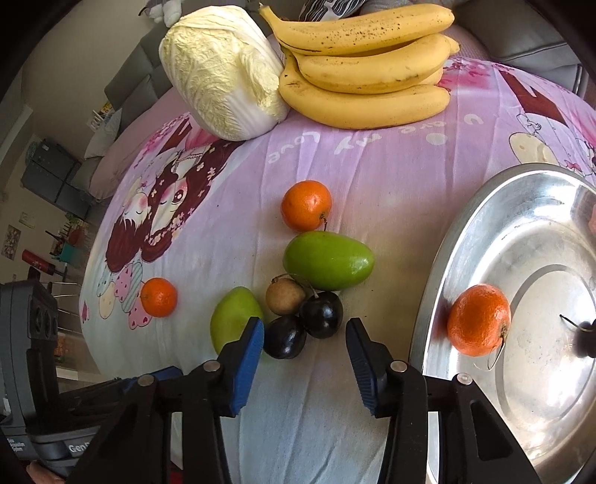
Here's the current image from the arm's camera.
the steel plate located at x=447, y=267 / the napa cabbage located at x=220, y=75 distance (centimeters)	21.4
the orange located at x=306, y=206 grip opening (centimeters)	3.3
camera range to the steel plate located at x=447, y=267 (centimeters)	9.3
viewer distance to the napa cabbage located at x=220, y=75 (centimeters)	13.4
